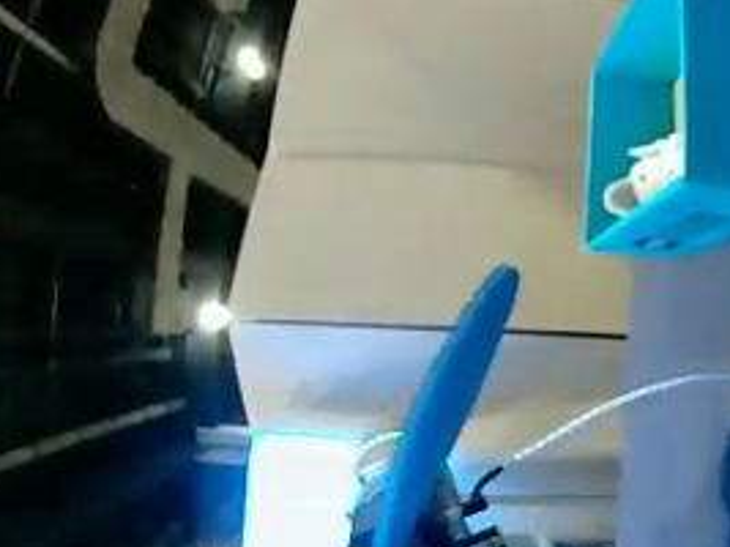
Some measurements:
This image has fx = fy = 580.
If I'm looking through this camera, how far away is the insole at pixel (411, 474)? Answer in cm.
22.1 cm

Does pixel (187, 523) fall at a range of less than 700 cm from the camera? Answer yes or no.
Yes

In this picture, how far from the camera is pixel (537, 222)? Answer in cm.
201.1 cm

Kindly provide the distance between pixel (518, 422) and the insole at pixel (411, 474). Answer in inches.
76.8 in

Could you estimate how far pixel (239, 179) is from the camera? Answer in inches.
235.1 in

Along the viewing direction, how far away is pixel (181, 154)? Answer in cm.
551.4 cm

